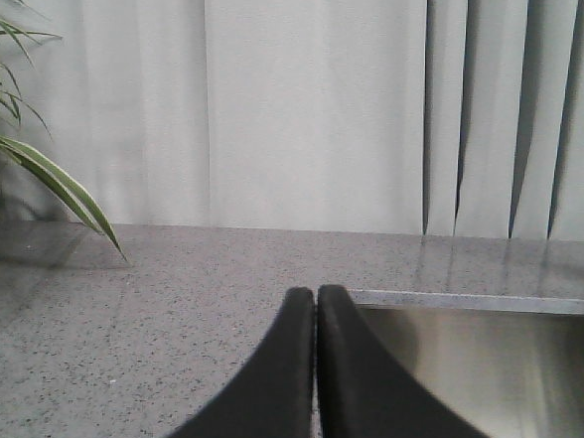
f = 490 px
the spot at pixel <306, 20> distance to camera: 55.6 cm.
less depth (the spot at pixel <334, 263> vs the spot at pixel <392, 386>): The spot at pixel <392, 386>.
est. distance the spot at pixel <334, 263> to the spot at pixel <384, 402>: 44.8 cm.
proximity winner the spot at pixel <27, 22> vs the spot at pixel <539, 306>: The spot at pixel <539, 306>.
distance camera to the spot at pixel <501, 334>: 46.9 cm.
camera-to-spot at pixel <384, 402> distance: 7.7 cm.
